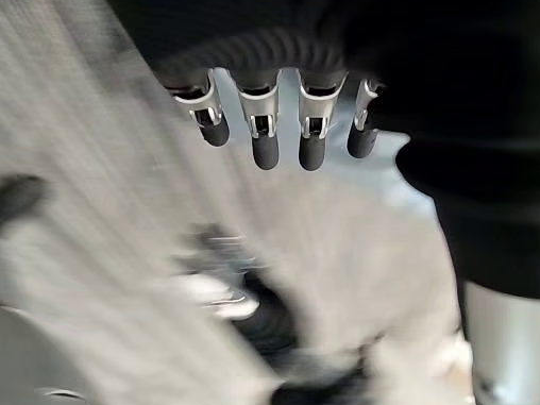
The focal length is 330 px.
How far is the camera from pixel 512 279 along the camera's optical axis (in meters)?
0.07

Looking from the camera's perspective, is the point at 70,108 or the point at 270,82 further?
the point at 70,108

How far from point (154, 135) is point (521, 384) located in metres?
0.69

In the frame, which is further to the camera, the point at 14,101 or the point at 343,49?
the point at 14,101

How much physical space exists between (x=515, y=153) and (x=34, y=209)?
0.75 metres

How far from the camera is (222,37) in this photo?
6.7 centimetres

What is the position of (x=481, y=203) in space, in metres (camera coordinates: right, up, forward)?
(0.043, 0.000, 0.065)

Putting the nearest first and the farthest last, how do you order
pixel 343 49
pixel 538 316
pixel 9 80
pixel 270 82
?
pixel 343 49
pixel 538 316
pixel 270 82
pixel 9 80

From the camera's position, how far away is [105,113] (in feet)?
2.10

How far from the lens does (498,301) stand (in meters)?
0.10

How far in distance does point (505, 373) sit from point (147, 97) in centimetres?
69.1

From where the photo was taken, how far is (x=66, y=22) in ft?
1.80

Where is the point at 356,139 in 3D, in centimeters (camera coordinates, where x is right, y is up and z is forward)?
(4.3, 3.1, 16.0)

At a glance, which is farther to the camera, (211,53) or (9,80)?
(9,80)

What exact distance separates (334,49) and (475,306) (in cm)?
10.2

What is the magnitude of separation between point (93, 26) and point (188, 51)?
62.0 centimetres

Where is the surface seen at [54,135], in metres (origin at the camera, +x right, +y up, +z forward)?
(-0.371, 0.115, 0.609)

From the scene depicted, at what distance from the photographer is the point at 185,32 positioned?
67 millimetres

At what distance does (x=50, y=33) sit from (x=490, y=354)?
67.8 centimetres

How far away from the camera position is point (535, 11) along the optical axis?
0.129ft

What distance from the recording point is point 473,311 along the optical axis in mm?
112

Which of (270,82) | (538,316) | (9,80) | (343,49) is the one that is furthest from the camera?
(9,80)

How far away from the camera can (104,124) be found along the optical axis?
25.53 inches
